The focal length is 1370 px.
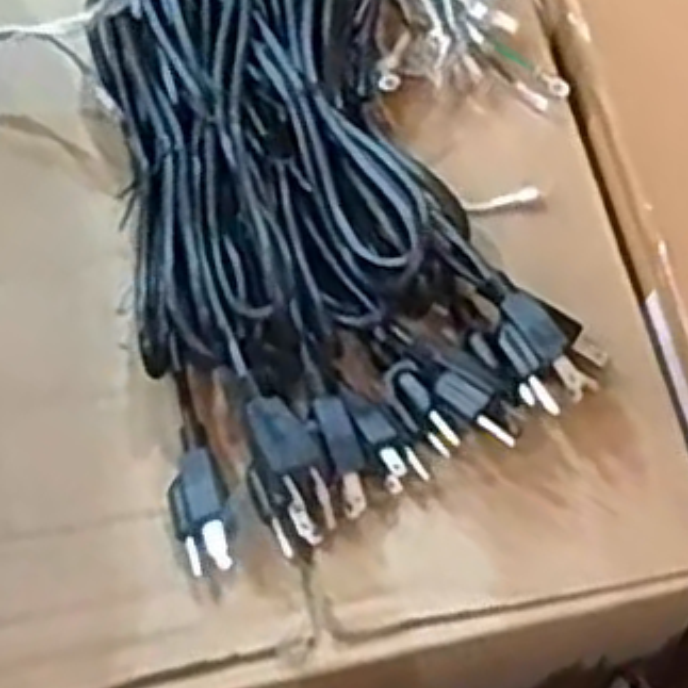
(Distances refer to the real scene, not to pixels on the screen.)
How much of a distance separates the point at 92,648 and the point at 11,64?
0.300 metres

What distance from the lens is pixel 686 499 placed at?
57.5 cm

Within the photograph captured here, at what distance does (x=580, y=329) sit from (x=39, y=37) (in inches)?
11.98

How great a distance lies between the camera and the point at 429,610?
561 millimetres

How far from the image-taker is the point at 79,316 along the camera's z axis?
64.7cm

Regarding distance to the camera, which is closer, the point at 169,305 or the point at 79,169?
the point at 169,305

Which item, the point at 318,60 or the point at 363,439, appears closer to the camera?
the point at 363,439

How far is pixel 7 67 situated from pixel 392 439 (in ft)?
0.912

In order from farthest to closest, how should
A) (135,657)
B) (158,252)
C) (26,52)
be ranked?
(26,52)
(158,252)
(135,657)

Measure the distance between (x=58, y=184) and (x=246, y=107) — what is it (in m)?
0.101

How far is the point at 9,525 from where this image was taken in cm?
59.4

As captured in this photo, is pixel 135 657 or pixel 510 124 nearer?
pixel 135 657

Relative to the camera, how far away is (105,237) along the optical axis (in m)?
0.663

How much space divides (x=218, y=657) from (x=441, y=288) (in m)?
0.196

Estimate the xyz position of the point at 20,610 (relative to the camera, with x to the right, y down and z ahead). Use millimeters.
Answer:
(-136, 112, 574)

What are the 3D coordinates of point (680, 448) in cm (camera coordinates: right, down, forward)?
(14.6, 4.5, 58.7)

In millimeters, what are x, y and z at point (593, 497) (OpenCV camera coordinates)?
(107, 66, 582)

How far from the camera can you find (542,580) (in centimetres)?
56.1

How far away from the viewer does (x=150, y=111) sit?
669 millimetres

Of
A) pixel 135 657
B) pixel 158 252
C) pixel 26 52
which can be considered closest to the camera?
pixel 135 657

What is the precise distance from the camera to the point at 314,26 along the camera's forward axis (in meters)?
0.658

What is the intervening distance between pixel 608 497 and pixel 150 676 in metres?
0.206

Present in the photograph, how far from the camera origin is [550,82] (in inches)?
26.95
